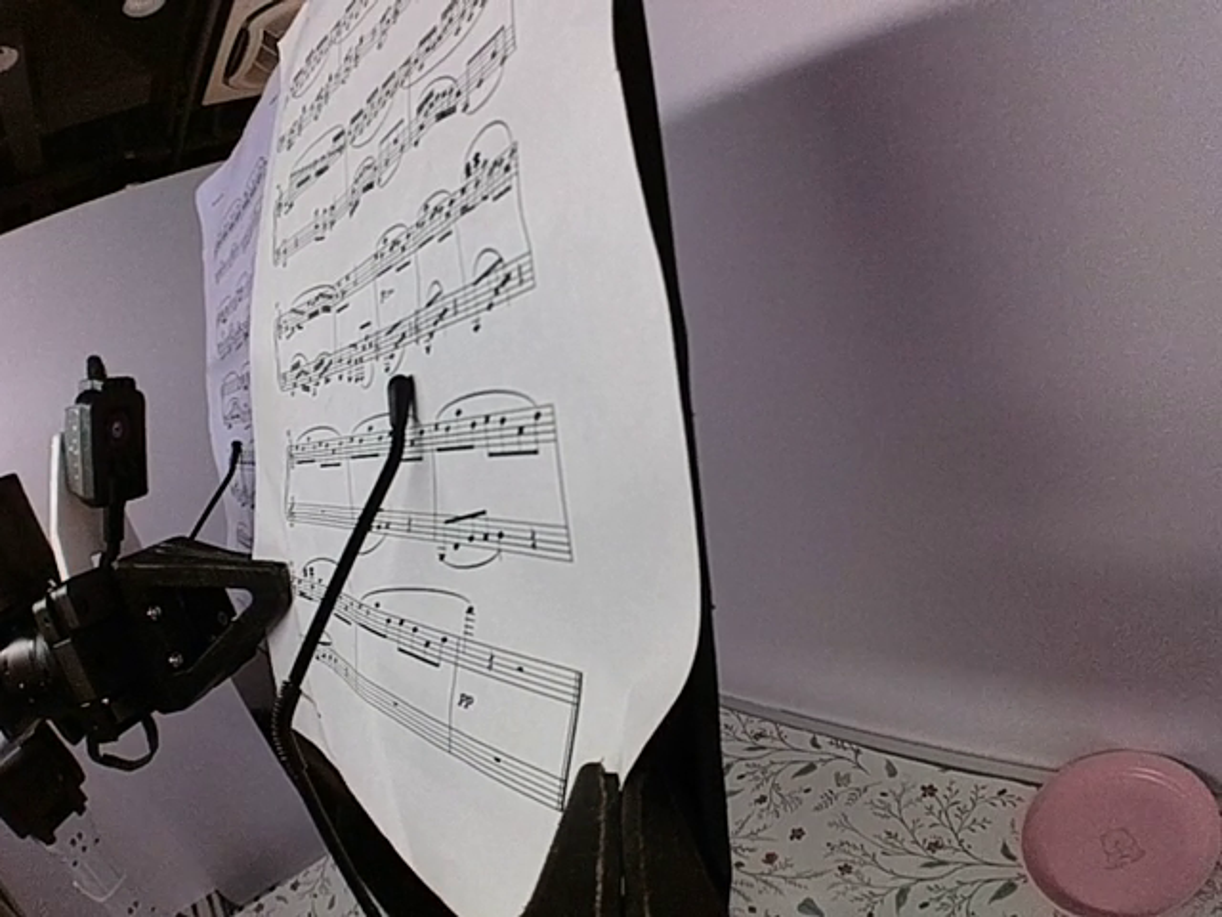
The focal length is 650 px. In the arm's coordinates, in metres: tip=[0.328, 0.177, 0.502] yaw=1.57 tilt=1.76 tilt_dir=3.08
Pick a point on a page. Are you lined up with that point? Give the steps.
Page: at (455, 239)
Spot straight below the gripper: (623, 787)
Gap right in the picture ≈ -0.004 m
Gap up in the picture ≈ 0.049 m
Picture right, in the arm's axes = (cos(yaw), sin(yaw)) = (cos(1.57), sin(1.57)) = (0.001, 1.000)
Picture up, in the arm's axes = (-sin(yaw), cos(yaw)) = (-1.000, 0.001)
Move = gap right × picture right + gap up × picture up = -0.004 × (0.001, 1.000) + 0.049 × (-1.000, 0.001) = (-0.049, -0.004) m
New position = tip + move = (0.328, 0.177) + (-0.049, -0.004) = (0.279, 0.173) m
Distance to move = √((-0.049)² + (-0.004)²) = 0.049 m
Lined up (within 0.02 m)? 0.049 ≥ 0.02, so no
